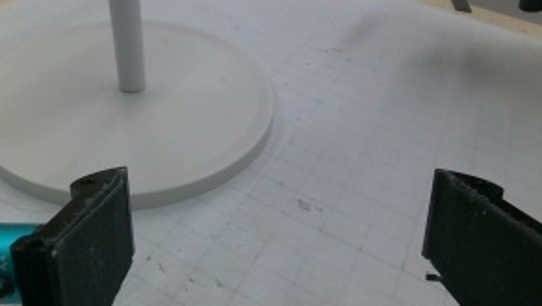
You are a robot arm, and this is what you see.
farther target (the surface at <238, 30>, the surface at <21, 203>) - The surface at <238, 30>.
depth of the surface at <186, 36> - 35.2 cm.
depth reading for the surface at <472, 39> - 46.0 cm.
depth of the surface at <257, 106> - 29.3 cm.
